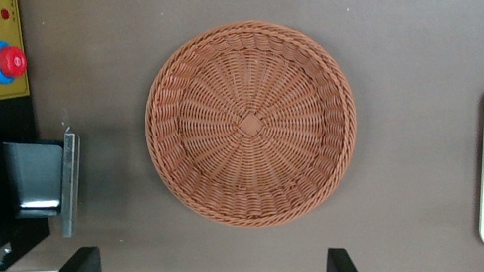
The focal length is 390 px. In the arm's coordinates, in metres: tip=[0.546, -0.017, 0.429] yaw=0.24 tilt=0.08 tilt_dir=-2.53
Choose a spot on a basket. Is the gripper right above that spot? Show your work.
Basket: at (249, 125)
Going straight down, the gripper lands at: (256, 112)
Error right in the picture ≈ -0.010 m
Error up in the picture ≈ -0.018 m
Picture right, in the arm's axes = (cos(yaw), sin(yaw)) = (cos(0.24), sin(0.24)) = (0.971, 0.238)
Picture up, in the arm's axes = (-sin(yaw), cos(yaw)) = (-0.238, 0.971)
Move = error right × picture right + error up × picture up = -0.010 × (0.971, 0.238) + (-0.018) × (-0.238, 0.971) = (-0.005, -0.020) m
Target = tip + move = (0.546, -0.017) + (-0.005, -0.020) = (0.541, -0.037) m
Distance to move = √((-0.005)² + (-0.020)²) = 0.021 m
Lined up (within 0.02 m)? 0.021 ≥ 0.02, so no
